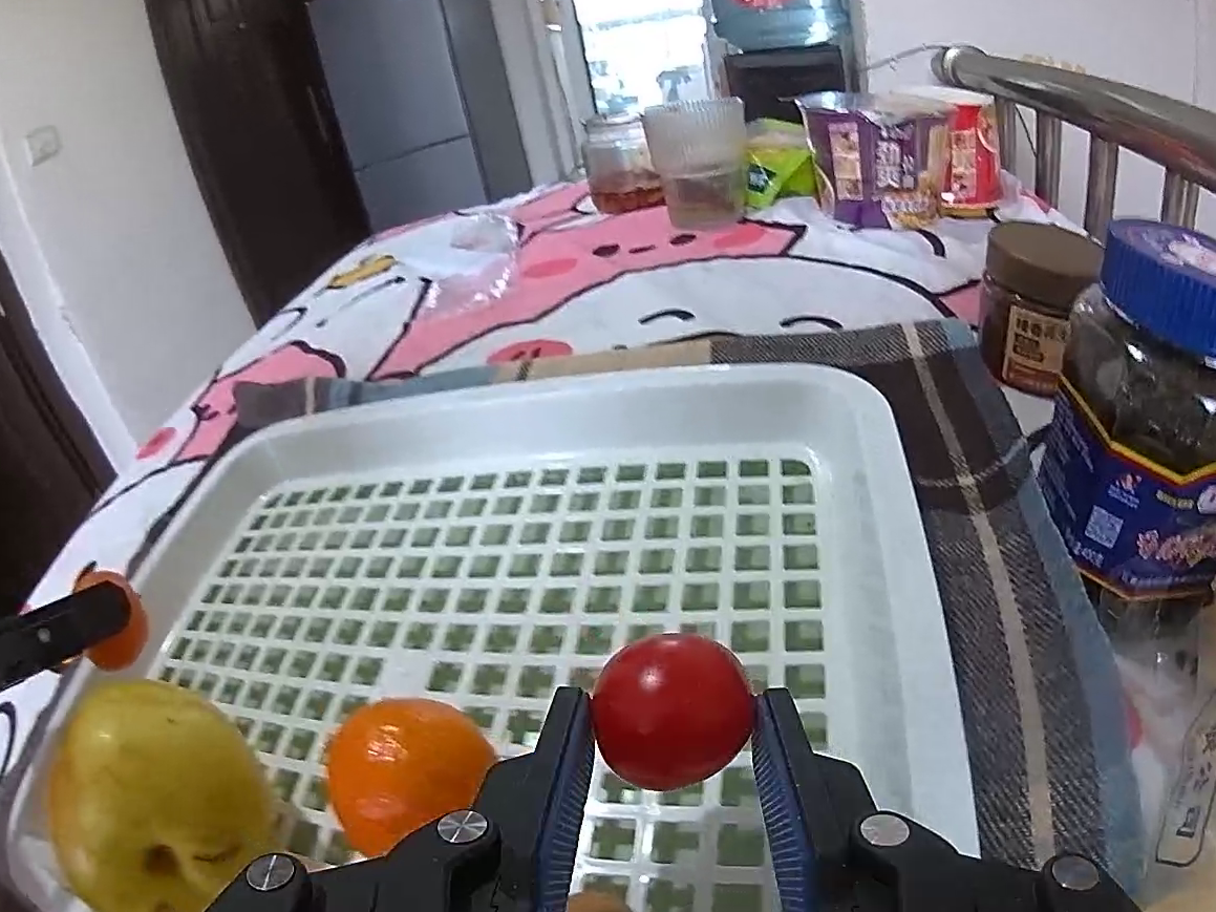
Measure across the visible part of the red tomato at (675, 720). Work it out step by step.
Real size ≈ 2.9 cm
Endpoints: (653, 635), (692, 784)
Apparent size = √((692 - 653)² + (784 - 635)²) = 154 px
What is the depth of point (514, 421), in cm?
26.3
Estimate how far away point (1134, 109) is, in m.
0.324
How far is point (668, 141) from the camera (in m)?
0.465
